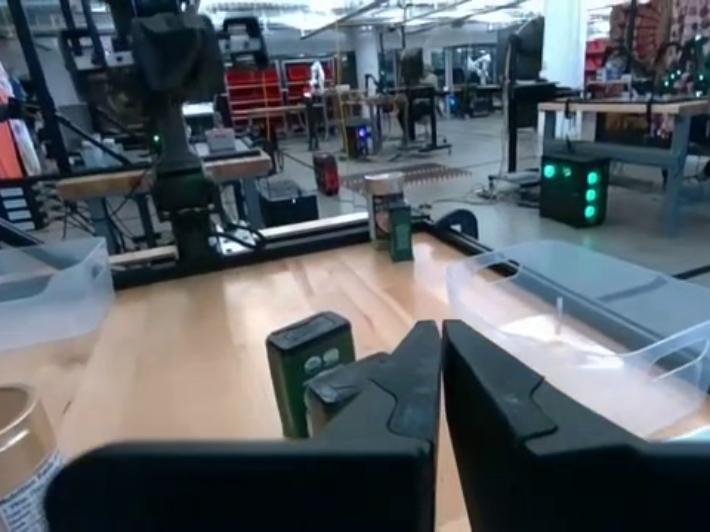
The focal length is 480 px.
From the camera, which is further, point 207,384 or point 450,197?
point 450,197

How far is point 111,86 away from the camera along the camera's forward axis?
1.485 ft

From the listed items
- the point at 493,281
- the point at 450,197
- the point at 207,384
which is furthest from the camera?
the point at 450,197

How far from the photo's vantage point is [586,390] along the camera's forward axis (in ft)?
0.97

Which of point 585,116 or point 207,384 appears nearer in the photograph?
point 207,384

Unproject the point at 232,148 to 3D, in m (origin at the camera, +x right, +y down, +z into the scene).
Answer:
(-0.553, -0.539, 2.231)

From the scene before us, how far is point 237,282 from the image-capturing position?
68.3 cm

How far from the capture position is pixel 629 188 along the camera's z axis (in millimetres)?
4074

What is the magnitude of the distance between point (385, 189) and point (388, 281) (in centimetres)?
15.8

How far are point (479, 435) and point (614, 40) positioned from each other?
13.250 ft

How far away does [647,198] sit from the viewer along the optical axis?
12.772 feet

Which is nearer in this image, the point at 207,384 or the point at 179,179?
the point at 207,384

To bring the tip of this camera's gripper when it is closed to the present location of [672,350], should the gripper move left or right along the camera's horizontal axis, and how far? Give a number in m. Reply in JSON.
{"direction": "right", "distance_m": 0.189}

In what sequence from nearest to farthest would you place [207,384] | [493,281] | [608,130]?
[207,384], [493,281], [608,130]

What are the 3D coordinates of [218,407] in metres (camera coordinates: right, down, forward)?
(-0.114, 0.118, 0.409)

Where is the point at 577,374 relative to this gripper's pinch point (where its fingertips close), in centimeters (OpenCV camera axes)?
(12.4, 5.1, 18.7)

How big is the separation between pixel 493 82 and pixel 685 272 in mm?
3356

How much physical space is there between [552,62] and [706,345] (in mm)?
4142

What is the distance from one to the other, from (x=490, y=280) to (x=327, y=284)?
0.21 m

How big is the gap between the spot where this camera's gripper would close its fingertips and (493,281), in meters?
0.50

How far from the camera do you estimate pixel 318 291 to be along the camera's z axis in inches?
24.47

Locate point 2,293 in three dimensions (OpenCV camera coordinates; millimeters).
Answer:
(-471, 37, 670)

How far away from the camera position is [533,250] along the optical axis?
0.52 metres

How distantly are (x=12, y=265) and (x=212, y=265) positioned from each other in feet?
0.84

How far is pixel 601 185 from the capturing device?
3.32 m

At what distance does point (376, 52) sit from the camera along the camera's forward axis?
5097mm

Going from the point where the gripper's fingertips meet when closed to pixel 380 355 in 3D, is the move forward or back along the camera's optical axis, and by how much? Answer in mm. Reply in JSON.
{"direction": "forward", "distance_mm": 190}
